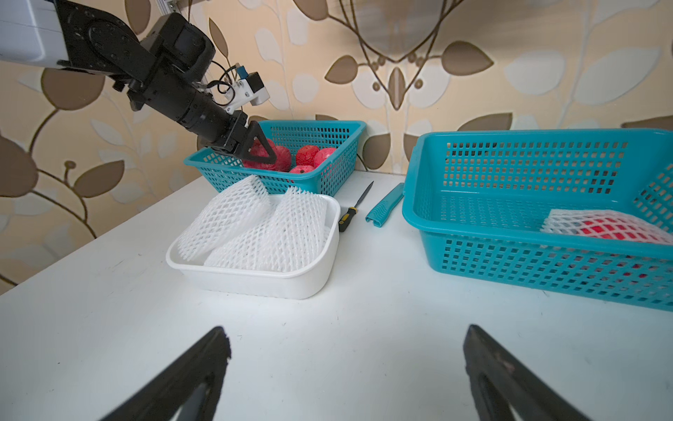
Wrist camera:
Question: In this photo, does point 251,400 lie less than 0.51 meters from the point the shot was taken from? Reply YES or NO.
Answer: YES.

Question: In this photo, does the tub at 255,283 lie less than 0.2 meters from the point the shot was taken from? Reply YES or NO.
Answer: NO.

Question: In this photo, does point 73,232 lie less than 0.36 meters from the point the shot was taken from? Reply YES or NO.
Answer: NO.

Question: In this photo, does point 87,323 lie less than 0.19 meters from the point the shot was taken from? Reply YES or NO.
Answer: NO.

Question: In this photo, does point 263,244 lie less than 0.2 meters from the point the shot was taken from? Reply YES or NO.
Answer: NO.

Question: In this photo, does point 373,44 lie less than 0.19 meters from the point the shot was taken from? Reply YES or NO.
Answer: NO.

